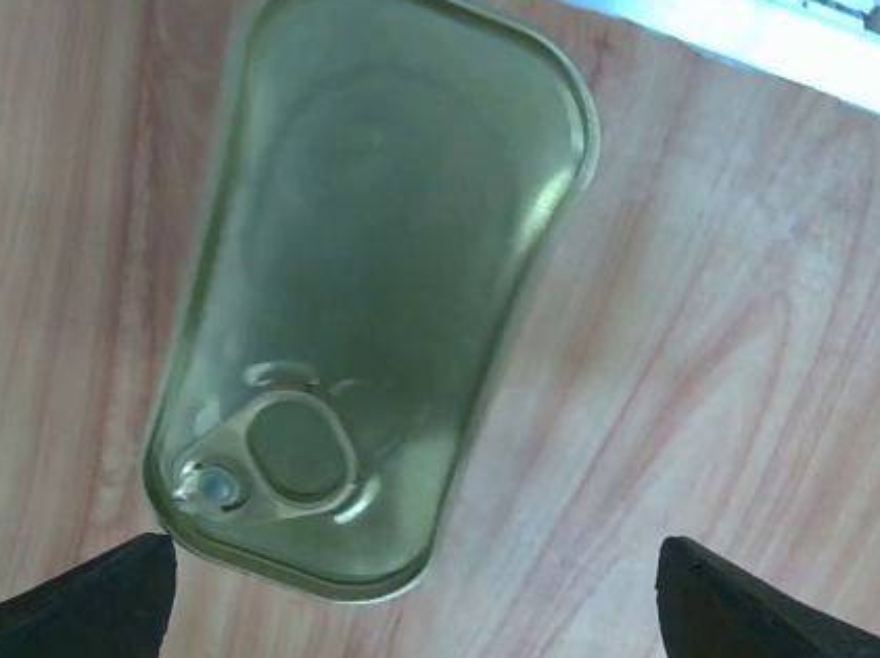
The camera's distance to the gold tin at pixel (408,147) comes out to 5 inches.
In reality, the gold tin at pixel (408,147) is 2 inches wide.
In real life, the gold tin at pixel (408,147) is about 4 inches long.
